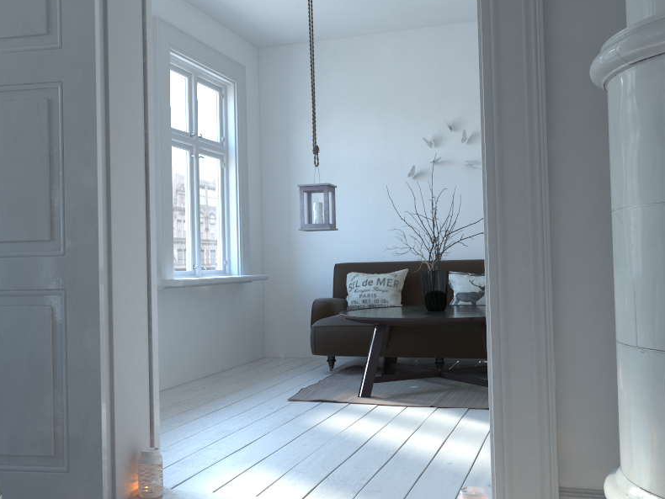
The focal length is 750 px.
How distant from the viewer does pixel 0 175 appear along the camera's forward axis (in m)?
2.59

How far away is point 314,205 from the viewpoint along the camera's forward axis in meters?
5.16

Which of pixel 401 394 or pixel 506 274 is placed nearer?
pixel 506 274

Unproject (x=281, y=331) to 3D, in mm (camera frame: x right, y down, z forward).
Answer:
(-457, 739, 6690)

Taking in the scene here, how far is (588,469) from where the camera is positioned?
213cm

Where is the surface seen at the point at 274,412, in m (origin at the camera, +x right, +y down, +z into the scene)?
(-0.33, 0.92, 4.21)

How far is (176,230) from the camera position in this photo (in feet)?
17.9

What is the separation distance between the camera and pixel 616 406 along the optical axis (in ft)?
6.90

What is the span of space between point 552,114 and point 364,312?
2.97 metres

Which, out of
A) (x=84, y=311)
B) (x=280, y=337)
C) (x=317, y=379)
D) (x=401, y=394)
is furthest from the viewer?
(x=280, y=337)

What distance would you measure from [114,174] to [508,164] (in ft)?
4.48

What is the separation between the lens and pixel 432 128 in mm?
6285

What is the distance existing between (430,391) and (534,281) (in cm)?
276

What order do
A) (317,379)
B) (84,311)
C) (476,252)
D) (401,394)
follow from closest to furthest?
(84,311) < (401,394) < (317,379) < (476,252)

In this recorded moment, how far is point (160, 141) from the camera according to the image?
16.4 feet

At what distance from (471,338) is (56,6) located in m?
3.56

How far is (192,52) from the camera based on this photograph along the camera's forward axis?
546 centimetres

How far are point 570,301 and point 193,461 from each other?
182 cm

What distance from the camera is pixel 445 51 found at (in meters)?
6.26

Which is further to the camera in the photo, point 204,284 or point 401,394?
point 204,284

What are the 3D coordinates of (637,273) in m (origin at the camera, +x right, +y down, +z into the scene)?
(0.68, 0.05, 1.67)

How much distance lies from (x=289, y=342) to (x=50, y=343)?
13.7ft

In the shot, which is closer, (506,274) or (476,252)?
(506,274)
